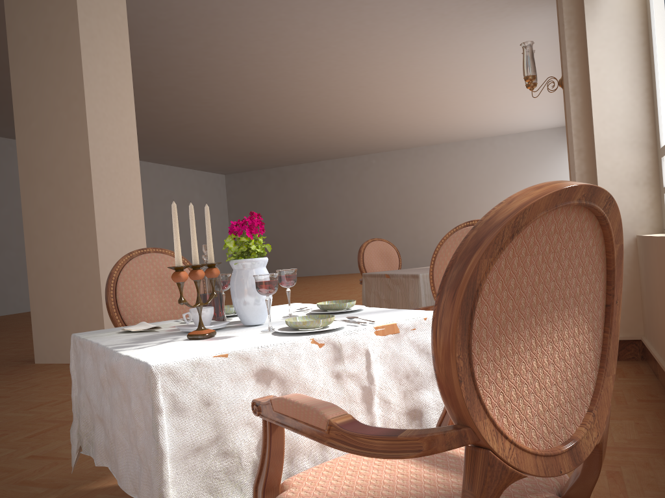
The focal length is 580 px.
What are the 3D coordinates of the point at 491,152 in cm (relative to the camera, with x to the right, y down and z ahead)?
(499, -324, 1801)

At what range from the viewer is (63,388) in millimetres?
4267

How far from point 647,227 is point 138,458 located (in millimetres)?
3455

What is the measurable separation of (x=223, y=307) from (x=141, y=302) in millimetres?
791

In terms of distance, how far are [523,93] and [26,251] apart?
10.9 metres

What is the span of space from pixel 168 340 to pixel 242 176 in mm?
20426

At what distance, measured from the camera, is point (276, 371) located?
118cm

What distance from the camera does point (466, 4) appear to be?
7723mm

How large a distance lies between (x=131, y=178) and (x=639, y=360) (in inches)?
183

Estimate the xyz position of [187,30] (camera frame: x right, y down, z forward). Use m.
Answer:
(-1.97, -3.07, 7.82)

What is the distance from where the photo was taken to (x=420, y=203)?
62.0 feet

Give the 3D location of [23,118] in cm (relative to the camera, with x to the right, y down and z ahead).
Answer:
(-293, -130, 547)

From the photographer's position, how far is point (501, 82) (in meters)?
11.8

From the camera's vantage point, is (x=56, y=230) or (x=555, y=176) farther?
(x=555, y=176)

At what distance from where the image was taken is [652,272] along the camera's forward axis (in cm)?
310

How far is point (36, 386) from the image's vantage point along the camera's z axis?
440 cm

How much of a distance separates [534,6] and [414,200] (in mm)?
11115

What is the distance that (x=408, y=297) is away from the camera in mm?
3552

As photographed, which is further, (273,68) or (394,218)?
(394,218)

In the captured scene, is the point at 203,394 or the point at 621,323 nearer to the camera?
the point at 203,394

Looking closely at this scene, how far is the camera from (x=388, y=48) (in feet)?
30.1

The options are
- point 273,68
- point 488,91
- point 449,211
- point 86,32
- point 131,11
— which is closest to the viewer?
point 86,32

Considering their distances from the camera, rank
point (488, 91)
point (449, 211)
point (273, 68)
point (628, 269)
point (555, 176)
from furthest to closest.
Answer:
point (449, 211)
point (555, 176)
point (488, 91)
point (273, 68)
point (628, 269)
